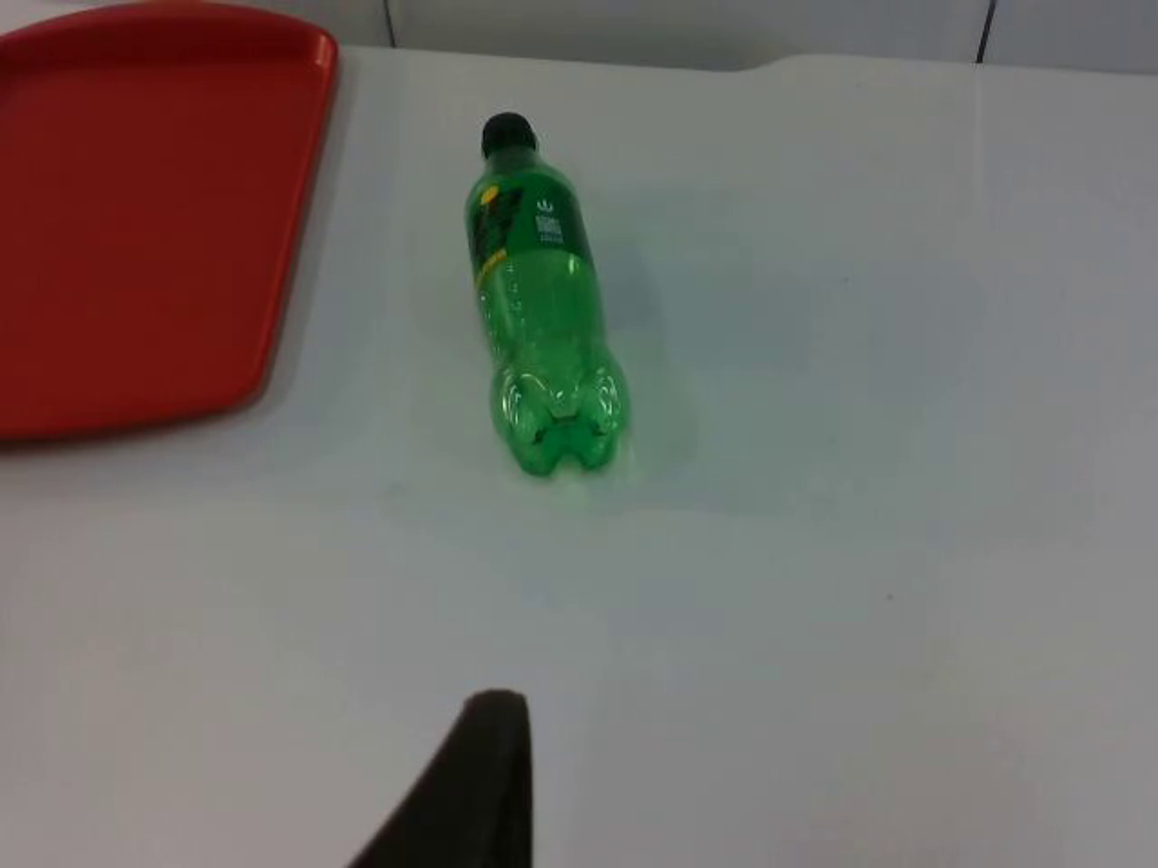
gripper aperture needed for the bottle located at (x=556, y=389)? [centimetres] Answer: 5.8 centimetres
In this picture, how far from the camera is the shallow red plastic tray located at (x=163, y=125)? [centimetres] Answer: 69.6 centimetres
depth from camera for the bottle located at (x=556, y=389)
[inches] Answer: 18.8 inches
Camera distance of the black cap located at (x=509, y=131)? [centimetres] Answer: 60.7 centimetres
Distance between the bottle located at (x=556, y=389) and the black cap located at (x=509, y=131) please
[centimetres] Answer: 20.0 centimetres
